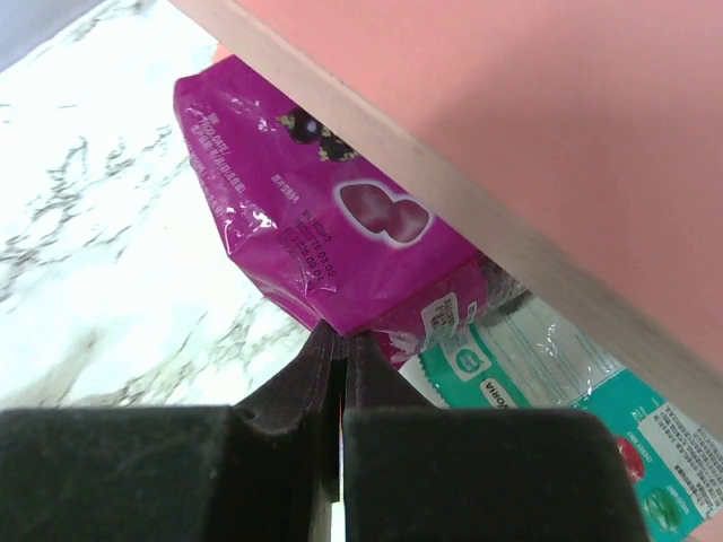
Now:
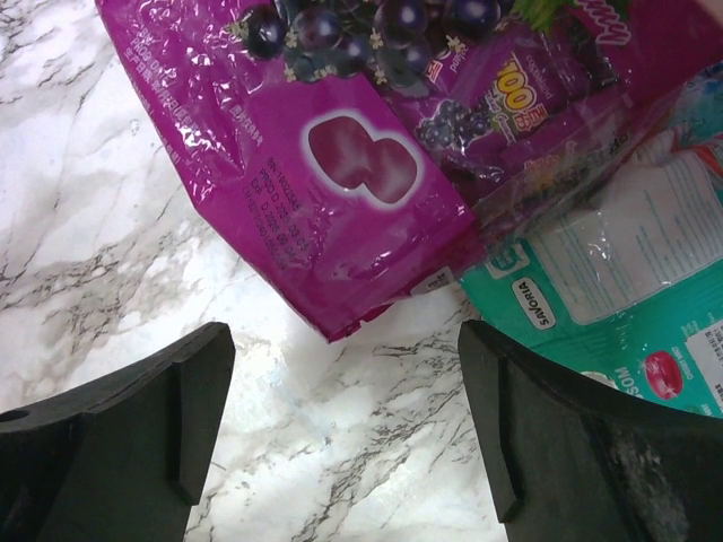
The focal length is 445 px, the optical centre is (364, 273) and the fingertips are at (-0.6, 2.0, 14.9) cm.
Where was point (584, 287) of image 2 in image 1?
[540, 383]
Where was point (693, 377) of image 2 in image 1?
[652, 460]
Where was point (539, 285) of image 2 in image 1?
[503, 384]
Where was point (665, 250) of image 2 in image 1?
[602, 345]
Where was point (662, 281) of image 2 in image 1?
[606, 372]
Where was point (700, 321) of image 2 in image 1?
[646, 406]
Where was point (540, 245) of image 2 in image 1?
[497, 348]
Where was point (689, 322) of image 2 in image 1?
[637, 408]
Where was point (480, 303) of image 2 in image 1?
[453, 402]
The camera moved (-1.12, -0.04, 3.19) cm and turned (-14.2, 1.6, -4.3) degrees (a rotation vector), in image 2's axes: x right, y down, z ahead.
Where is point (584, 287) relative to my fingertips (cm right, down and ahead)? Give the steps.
Same point in image 1: (540, 383)
Lens distortion: small
Without the rotation = (540, 383) rotated by (14.2, -1.6, 4.3) degrees = (516, 282)
Disparity in x = 516 - 584 = -68 px
Pixels from centre = 516 - 364 = 152 px
Depth = (focal length × move right - pixels from centre × move ahead) / disparity = (445 × (-1.12) - 152 × 3.19) / (-68) = (-498.4 - 484.88) / (-68) = -983.28 / (-68) = 14.5 cm
Right of the camera = (x - centre x) × depth / focal length = (584 - 364) × 14.5 / 445 = 7.2 cm
Down from the camera = (y - centre y) × depth / focal length = (287 - 273) × 14.5 / 445 = 0.5 cm
From the fingertips = (right, down, depth) - fingertips = (7.2, 0.5, 14.5) - (-0.6, 2.0, 14.9) = (7.8, -1.5, -0.4) cm
Between the fingers? no
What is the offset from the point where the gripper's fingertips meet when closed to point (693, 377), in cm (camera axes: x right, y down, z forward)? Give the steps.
Same point in image 1: (652, 460)
Lens distortion: small
Without the rotation = (652, 460) rotated by (14.2, -1.6, 4.3) degrees = (605, 357)
Disparity in x = 605 - 693 = -88 px
Pixels from centre = 605 - 364 = 241 px
Depth = (focal length × move right - pixels from centre × move ahead) / disparity = (445 × (-1.12) - 241 × 3.19) / (-88) = (-498.4 - 768.79) / (-88) = -1267.19 / (-88) = 14.4 cm
Right of the camera ≈ 10.8 cm
Down from the camera ≈ 3.4 cm
From the fingertips = (right, down, depth) - fingertips = (10.8, 3.4, 14.4) - (-0.6, 2.0, 14.9) = (11.4, 1.4, -0.5) cm
Between the fingers? no
